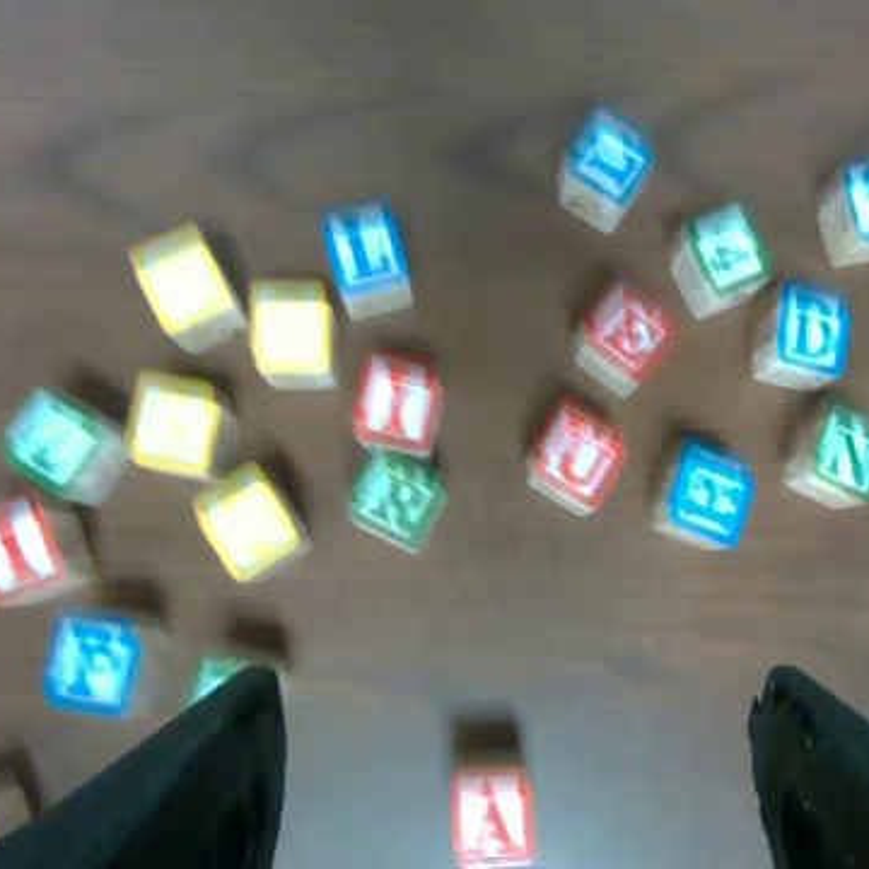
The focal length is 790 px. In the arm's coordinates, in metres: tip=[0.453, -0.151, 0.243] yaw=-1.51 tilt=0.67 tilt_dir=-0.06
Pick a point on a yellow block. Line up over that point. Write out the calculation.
Yellow block: pixel (247, 520)
Where the gripper would land: (453, 631)
Error right in the picture ≈ -0.083 m
Error up in the picture ≈ 0.043 m
Picture right, in the arm's axes = (cos(yaw), sin(yaw)) = (cos(-1.51), sin(-1.51)) = (0.061, -0.998)
Picture up, in the arm's axes = (-sin(yaw), cos(yaw)) = (0.998, 0.061)
Move = error right · picture right + error up · picture up = -0.083 · (0.061, -0.998) + 0.043 · (0.998, 0.061) = (0.038, 0.085) m
New position = tip + move = (0.453, -0.151) + (0.038, 0.085) = (0.491, -0.066) m
Distance to move = √(0.038² + 0.085²) = 0.093 m
Already lined up (within 0.02 m)? 0.093 ≥ 0.02, so no
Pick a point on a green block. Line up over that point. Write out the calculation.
Green block: pixel (397, 493)
Where the gripper would land: (453, 631)
Error right in the picture ≈ -0.025 m
Error up in the picture ≈ 0.056 m
Picture right, in the arm's axes = (cos(yaw), sin(yaw)) = (cos(-1.51), sin(-1.51)) = (0.061, -0.998)
Picture up, in the arm's axes = (-sin(yaw), cos(yaw)) = (0.998, 0.061)
Move = error right · picture right + error up · picture up = -0.025 · (0.061, -0.998) + 0.056 · (0.998, 0.061) = (0.054, 0.028) m
New position = tip + move = (0.453, -0.151) + (0.054, 0.028) = (0.507, -0.123) m
Distance to move = √(0.054² + 0.028²) = 0.061 m
Already lined up (within 0.02 m)? 0.061 ≥ 0.02, so no
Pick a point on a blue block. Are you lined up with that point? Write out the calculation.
Blue block: pixel (97, 640)
Where the gripper would land: (453, 631)
Error right in the picture ≈ -0.135 m
Error up in the picture ≈ -0.003 m
Picture right, in the arm's axes = (cos(yaw), sin(yaw)) = (cos(-1.51), sin(-1.51)) = (0.061, -0.998)
Picture up, in the arm's axes = (-sin(yaw), cos(yaw)) = (0.998, 0.061)
Move = error right · picture right + error up · picture up = -0.135 · (0.061, -0.998) + (-0.003) · (0.998, 0.061) = (-0.011, 0.135) m
New position = tip + move = (0.453, -0.151) + (-0.011, 0.135) = (0.442, -0.016) m
Distance to move = √((-0.011)² + 0.135²) = 0.135 m
Lined up (within 0.02 m)? 0.135 ≥ 0.02, so no
